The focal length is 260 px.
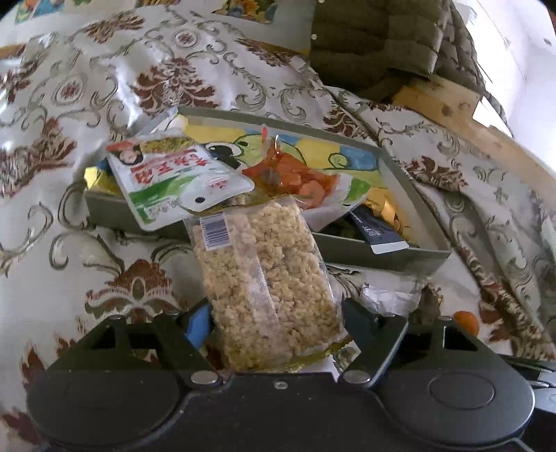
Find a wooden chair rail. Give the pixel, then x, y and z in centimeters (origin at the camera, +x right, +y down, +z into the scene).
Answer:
[462,122], at (40.0, -26.2, 43.0)

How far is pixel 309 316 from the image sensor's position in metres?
0.130

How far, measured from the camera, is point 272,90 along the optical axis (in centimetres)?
46.4

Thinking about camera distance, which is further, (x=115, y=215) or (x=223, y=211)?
(x=115, y=215)

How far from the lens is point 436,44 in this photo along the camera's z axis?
425 mm

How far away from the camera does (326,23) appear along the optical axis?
22.67 inches

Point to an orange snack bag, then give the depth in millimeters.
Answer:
(291, 174), 239 millimeters

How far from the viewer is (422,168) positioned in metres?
0.408

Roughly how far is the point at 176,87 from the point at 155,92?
1.62 inches

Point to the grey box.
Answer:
[365,253]

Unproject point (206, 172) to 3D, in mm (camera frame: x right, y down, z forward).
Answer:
(-63, -56, 205)

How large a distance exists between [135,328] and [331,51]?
0.831m

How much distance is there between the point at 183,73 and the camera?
0.381 m

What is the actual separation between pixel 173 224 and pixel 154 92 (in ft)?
1.042

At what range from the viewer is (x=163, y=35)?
1.249 feet

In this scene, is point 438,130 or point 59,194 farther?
point 438,130

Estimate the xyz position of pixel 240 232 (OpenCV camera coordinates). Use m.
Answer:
(-0.023, -0.004, 0.144)

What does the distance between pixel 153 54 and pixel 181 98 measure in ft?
0.436

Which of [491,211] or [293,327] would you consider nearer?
[293,327]

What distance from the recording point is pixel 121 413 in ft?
0.136

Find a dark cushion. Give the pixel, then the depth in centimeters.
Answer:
(382,41), 52.0 centimeters
